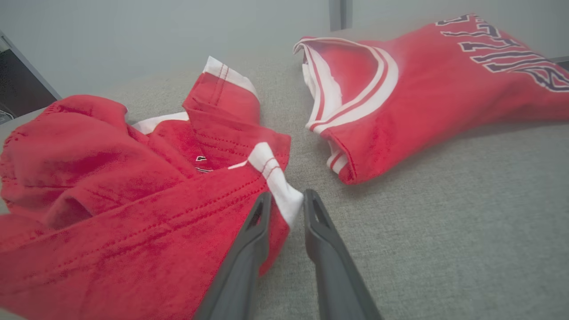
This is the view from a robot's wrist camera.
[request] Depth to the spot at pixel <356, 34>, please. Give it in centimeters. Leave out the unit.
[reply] 32.9
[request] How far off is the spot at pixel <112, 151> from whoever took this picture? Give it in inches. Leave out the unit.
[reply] 5.3
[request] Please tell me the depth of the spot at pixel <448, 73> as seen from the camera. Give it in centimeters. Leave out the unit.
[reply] 16.2
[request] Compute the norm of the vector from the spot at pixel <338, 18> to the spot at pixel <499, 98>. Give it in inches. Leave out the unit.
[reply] 25.6
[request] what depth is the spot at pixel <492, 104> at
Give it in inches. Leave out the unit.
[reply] 5.2
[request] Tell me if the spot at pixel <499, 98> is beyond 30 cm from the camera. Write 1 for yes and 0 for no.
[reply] 0
